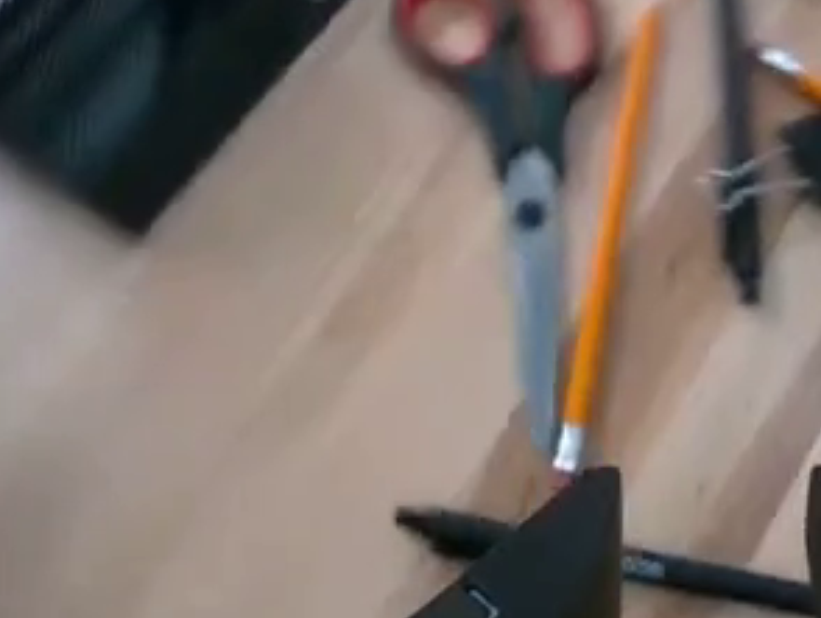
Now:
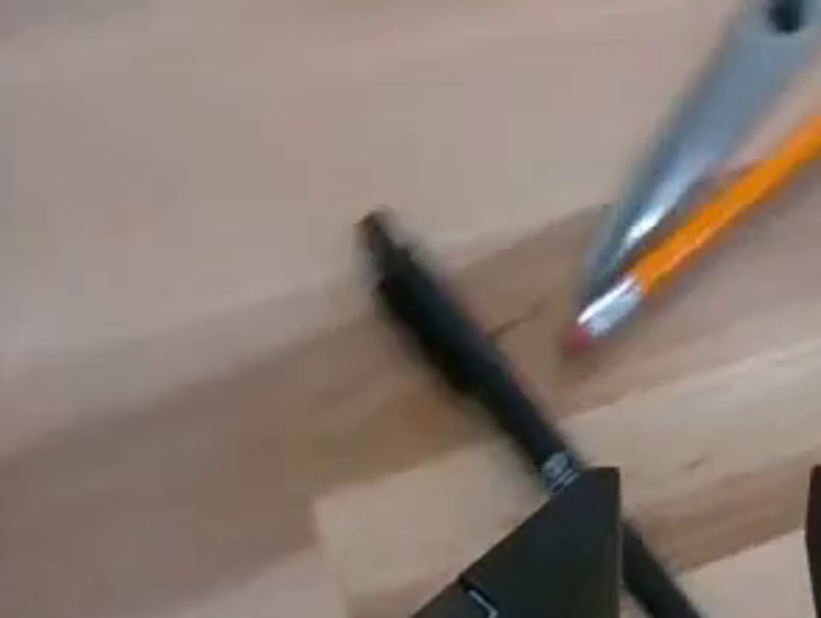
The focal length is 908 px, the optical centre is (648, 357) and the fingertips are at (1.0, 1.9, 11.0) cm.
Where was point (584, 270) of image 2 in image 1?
[538, 442]
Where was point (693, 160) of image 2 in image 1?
[549, 333]
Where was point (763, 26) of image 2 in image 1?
[522, 231]
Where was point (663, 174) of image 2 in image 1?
[541, 355]
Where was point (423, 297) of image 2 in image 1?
[459, 532]
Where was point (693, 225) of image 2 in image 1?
[577, 366]
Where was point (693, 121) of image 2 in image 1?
[529, 313]
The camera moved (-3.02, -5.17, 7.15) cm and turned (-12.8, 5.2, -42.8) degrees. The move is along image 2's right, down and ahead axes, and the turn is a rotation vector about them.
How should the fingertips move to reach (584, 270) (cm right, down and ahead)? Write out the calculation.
In image 1: (538, 442)
Lens distortion: small
With the camera's turn undone = (538, 442) rotated by (12.8, -5.2, 42.8) degrees = (503, 125)
Shift in y = 125 - 270 = -145 px
Pixels from centre = 125 - 357 = -232 px
Depth = (focal length * move down - pixels from centre * move ahead) / shift = (908 * (-5.17) - (-232) * 7.15) / (-145) = (-4694.36 - (-1658.8)) / (-145) = -3035.56 / (-145) = 20.9 cm
Right of the camera = (x - centre x) * depth / focal length = (584 - 648) * 20.9 / 908 = -1.5 cm
Down from the camera = (y - centre y) * depth / focal length = (270 - 357) * 20.9 / 908 = -2.0 cm
From the fingertips = (right, down, depth) - fingertips = (-1.5, -2.0, 20.9) - (1.0, 1.9, 11.0) = (-2.5, -3.9, 9.9) cm
Is that point where the fingertips would close? no
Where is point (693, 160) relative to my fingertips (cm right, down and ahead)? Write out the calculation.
In image 1: (549, 333)
Lens distortion: small
With the camera's turn undone = (549, 333) rotated by (12.8, -5.2, 42.8) degrees = (587, 47)
Shift in y = 47 - 160 = -113 px
Pixels from centre = 47 - 357 = -310 px
Depth = (focal length * move down - pixels from centre * move ahead) / shift = (908 * (-5.17) - (-310) * 7.15) / (-113) = (-4694.36 - (-2216.5)) / (-113) = -2477.86 / (-113) = 21.9 cm
Right of the camera = (x - centre x) * depth / focal length = (693 - 648) * 21.9 / 908 = 1.1 cm
Down from the camera = (y - centre y) * depth / focal length = (160 - 357) * 21.9 / 908 = -4.8 cm
From the fingertips = (right, down, depth) - fingertips = (1.1, -4.8, 21.9) - (1.0, 1.9, 11.0) = (0.1, -6.7, 10.9) cm
Is that point where the fingertips would close? no
